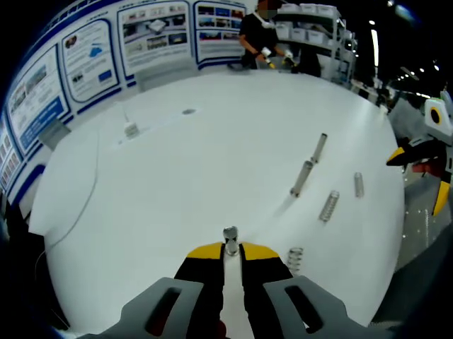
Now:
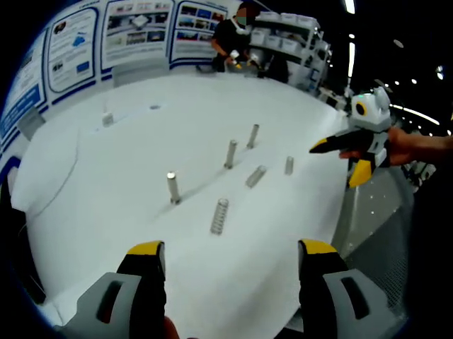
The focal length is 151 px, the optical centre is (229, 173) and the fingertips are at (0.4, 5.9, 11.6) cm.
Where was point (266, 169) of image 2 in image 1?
[338, 194]
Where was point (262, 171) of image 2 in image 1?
[335, 198]
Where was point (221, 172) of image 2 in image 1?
[287, 202]
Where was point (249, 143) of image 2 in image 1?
[313, 158]
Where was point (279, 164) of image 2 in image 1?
[348, 183]
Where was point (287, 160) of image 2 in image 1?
[355, 177]
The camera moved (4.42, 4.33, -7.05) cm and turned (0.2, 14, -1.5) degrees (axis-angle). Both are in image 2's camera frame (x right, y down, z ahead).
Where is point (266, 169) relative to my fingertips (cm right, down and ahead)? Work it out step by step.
In image 1: (338, 194)
Lens distortion: too large to triangulate
Depth ≈ 29.8 cm
Right of the camera ≈ 7.5 cm
Down from the camera ≈ -0.7 cm
Offset = (right, down, depth) − fingertips = (7.5, -0.7, 29.8) − (0.4, 5.9, 11.6) = (7.1, -6.6, 18.2) cm
Between the fingers? no
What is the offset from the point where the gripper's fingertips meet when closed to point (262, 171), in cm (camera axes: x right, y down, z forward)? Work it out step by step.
In image 1: (335, 198)
Lens distortion: too large to triangulate
Depth ≈ 28.3 cm
Right of the camera ≈ 6.5 cm
Down from the camera ≈ -0.2 cm
Offset = (right, down, depth) − fingertips = (6.5, -0.2, 28.3) − (0.4, 5.9, 11.6) = (6.1, -6.1, 16.7) cm
Between the fingers? no
